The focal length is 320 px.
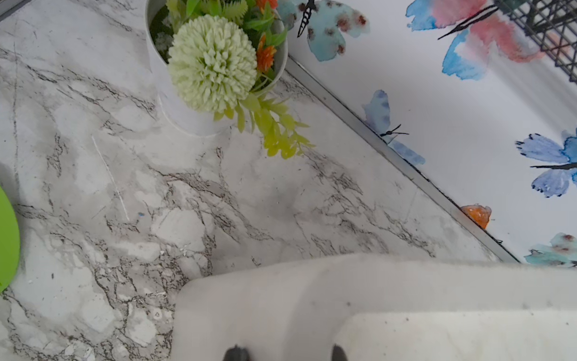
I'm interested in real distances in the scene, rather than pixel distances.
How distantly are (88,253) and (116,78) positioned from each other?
180mm

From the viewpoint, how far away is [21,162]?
0.943 feet

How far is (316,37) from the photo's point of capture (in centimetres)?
43.5

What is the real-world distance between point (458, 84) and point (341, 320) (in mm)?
394

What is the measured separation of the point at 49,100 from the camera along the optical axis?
311 mm

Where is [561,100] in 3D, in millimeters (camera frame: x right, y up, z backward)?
(296, 82, -363)

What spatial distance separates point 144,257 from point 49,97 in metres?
0.182

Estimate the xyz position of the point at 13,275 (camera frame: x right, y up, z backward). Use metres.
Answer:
(-0.238, -0.077, -0.260)

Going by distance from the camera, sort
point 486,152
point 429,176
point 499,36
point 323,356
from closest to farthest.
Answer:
1. point 323,356
2. point 499,36
3. point 486,152
4. point 429,176

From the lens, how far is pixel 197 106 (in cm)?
23.5

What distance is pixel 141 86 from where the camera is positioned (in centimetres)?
35.4

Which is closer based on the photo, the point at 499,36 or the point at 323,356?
the point at 323,356

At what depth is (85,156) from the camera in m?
0.311

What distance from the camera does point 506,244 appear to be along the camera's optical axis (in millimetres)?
554

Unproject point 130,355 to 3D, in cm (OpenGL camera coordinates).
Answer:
(-14.8, -15.3, -28.8)

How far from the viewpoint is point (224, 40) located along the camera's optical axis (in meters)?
0.214

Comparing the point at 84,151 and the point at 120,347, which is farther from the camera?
the point at 84,151

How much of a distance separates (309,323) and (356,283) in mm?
18

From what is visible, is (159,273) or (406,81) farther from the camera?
(406,81)

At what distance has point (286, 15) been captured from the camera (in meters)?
0.429

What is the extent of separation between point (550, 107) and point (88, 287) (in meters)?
0.518

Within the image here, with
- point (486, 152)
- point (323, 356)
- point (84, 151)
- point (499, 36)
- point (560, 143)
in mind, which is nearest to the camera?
point (323, 356)

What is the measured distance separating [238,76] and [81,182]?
0.661ft
